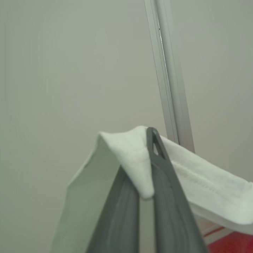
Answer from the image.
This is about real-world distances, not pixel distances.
Quick check: how far is point (12, 157) from point (128, 118)?
Estimated: 0.250 meters.
How far does the post at (171, 87) lie from the point of view of this shot?
Roughly 0.434 meters.
distance the post at (171, 87) and point (122, 121)
It comes to 0.156 meters.
What's the range from the camera to point (128, 118)?
Maybe 0.409 meters.
